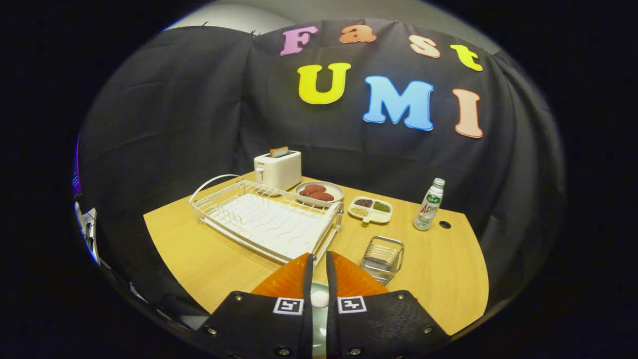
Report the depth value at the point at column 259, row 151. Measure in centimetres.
105.1cm.
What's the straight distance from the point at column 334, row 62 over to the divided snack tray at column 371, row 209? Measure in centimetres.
85.8cm.
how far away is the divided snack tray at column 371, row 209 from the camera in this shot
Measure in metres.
0.582m.
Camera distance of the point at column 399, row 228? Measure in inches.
19.1in.
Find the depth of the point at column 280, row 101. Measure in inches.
34.7in.
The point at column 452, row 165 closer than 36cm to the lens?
No.
